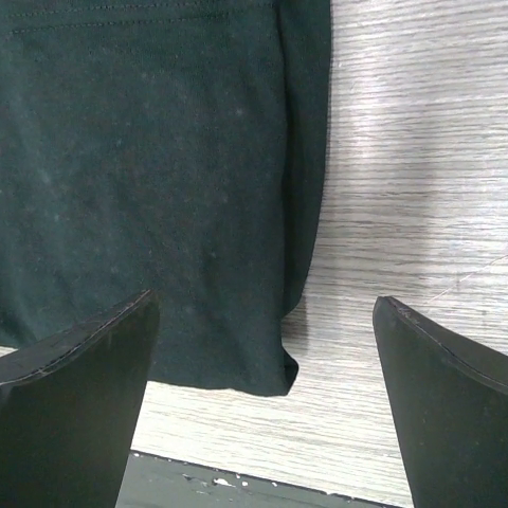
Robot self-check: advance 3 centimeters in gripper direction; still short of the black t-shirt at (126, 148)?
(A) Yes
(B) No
A
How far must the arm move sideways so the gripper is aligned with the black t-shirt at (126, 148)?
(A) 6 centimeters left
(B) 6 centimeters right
A
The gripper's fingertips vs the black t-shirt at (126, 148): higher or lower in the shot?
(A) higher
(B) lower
B
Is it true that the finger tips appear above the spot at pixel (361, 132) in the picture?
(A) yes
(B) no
B
